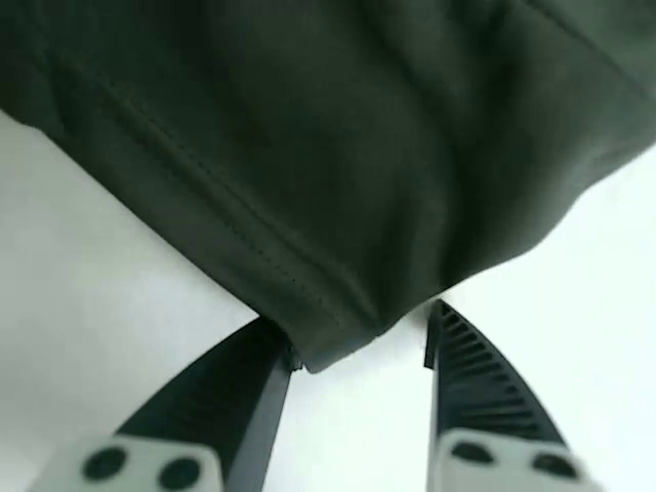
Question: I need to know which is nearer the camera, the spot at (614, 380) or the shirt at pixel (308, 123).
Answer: the shirt at pixel (308, 123)

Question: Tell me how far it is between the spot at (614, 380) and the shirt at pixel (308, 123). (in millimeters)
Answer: 107mm

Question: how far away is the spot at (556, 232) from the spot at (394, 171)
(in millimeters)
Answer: 41mm

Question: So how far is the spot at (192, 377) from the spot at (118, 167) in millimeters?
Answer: 51mm

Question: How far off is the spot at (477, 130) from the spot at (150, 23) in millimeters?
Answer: 74mm

